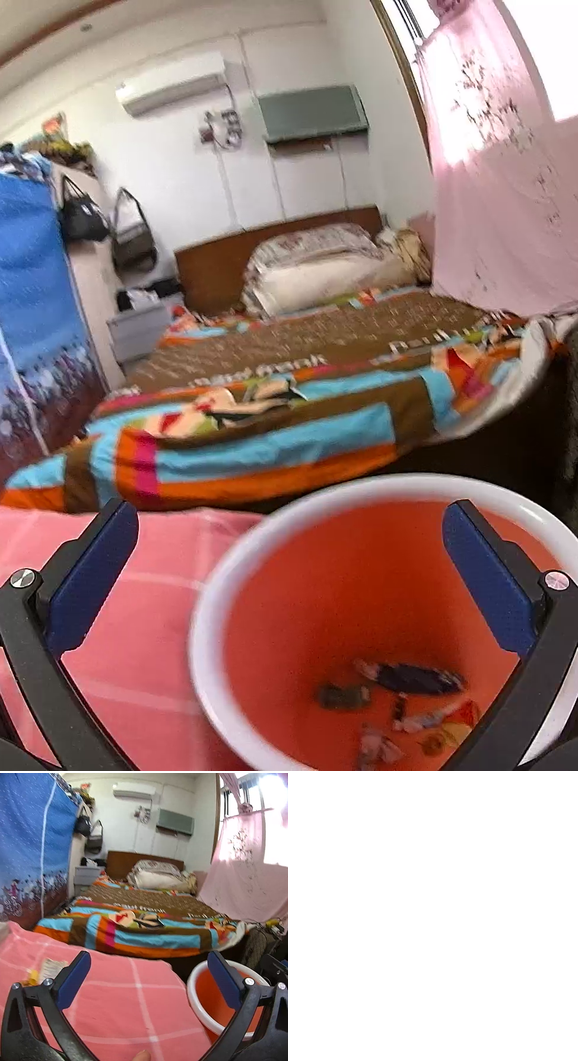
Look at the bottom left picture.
1. Estimate the distance between the camera and the striped colourful quilt seen at (139, 928). Round it.
The striped colourful quilt seen at (139, 928) sits about 59 centimetres away.
2. Is the gap between the camera and point (127, 997) smaller than 8 centimetres? Reply YES or NO.
NO.
3. What's the z-distance of the pink curtain seen at (261, 872) from the camera? Round it.
Roughly 81 centimetres.
4. The pink cloth seen at (110, 994) is how far from the camera? Round it.
About 19 centimetres.
5. Distance from camera: which is greater, point (151, 934) or the pale wrapper seen at (51, 967)?
Point (151, 934) is farther.
6. does point (256, 885) sit closer to the lens than point (124, 951) does
Reply YES or NO.
NO.
7. If you measured from the camera, would point (248, 842) or point (169, 842) be closer?
It's point (248, 842).
8. Is point (107, 816) less than 500 centimetres from the camera? Reply YES or NO.
YES.
